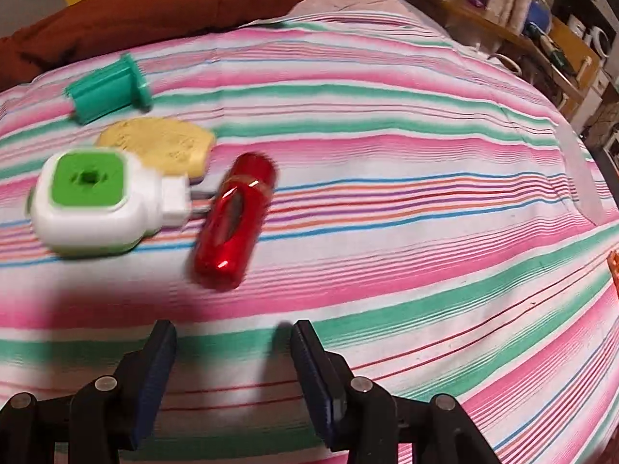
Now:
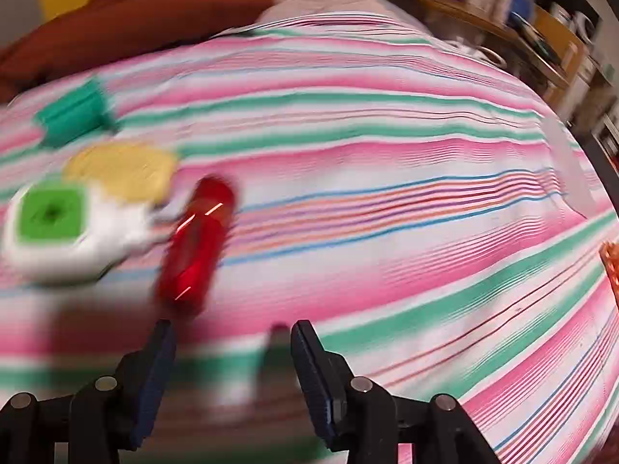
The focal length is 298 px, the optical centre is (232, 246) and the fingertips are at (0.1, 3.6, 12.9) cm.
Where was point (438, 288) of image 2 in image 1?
[461, 276]
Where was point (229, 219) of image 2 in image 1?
[269, 195]
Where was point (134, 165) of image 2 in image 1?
[171, 140]
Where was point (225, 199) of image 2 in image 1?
[262, 177]
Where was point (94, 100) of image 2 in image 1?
[127, 76]
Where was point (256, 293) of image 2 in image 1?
[291, 269]
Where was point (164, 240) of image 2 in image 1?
[199, 215]
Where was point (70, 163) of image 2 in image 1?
[102, 136]
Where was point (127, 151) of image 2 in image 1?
[164, 126]
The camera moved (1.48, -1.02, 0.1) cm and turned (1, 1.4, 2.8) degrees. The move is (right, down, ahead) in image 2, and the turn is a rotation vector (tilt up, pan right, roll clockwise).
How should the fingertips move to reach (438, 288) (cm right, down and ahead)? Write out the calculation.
Same point in image 1: (461, 276)
Lens distortion: too large to triangulate
Estimated depth: about 13.8 cm
Right of the camera: about 11.6 cm
Down from the camera: about 2.4 cm
From the fingertips = (right, down, depth) - fingertips = (11.6, 2.4, 13.8) - (0.1, 3.6, 12.9) = (11.5, -1.2, 0.9) cm
Between the fingers? no
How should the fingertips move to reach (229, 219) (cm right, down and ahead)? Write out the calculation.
Same point in image 1: (269, 195)
Lens distortion: small
Corrected for the turn = (269, 195) rotated by (-1, -1.4, -2.8) degrees = (259, 199)
Disparity in x = 259 - 229 = 30 px
Pixels from centre = 259 - 232 = 27 px
Depth = (focal length * move right - pixels from centre * move ahead) / disparity = (298 * 1.48 - 27 * 0.1) / 30 = (441.04 - 2.7) / 30 = 438.34 / 30 = 14.6 cm
Right of the camera = (x - centre x) * depth / focal length = (229 - 232) * 14.6 / 298 = -0.1 cm
Down from the camera = (y - centre y) * depth / focal length = (219 - 246) * 14.6 / 298 = -1.3 cm
From the fingertips = (right, down, depth) - fingertips = (-0.1, -1.3, 14.6) - (0.1, 3.6, 12.9) = (-0.2, -4.9, 1.7) cm
Between the fingers? no
